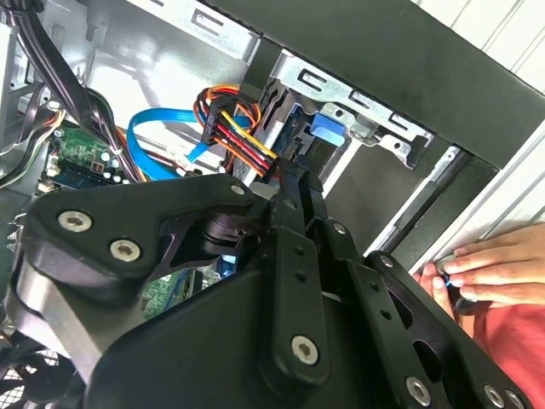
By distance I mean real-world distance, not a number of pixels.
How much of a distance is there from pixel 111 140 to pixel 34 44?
8.6 cm

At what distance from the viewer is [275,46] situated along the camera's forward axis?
0.439 ft

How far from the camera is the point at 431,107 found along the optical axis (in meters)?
0.15

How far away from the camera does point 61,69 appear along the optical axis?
17.4cm

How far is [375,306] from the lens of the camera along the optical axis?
84 mm

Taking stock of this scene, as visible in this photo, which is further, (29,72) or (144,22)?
(144,22)

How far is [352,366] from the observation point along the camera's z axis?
0.238 feet

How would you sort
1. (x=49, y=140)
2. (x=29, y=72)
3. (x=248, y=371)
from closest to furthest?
(x=248, y=371) → (x=29, y=72) → (x=49, y=140)

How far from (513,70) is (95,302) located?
392 mm

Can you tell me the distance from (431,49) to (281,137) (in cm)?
7.7

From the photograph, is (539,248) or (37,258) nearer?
(37,258)

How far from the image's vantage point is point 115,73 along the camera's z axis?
0.958 feet

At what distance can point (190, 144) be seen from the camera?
1.086ft

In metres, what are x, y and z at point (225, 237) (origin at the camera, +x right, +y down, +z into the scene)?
(-0.015, 0.011, 0.111)

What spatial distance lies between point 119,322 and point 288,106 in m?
0.14

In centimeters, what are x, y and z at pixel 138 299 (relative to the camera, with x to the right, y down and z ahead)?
(-2.8, 2.0, 7.1)

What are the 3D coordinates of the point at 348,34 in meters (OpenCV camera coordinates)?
(0.030, -0.065, 0.130)

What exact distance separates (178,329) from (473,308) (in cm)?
43.9

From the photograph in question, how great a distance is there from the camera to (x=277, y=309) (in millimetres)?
69

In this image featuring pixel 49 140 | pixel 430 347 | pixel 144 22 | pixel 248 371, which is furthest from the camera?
pixel 49 140

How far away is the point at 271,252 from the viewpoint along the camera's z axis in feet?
0.30

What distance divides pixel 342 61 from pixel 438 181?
0.08 meters

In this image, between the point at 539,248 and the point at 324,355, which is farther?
the point at 539,248
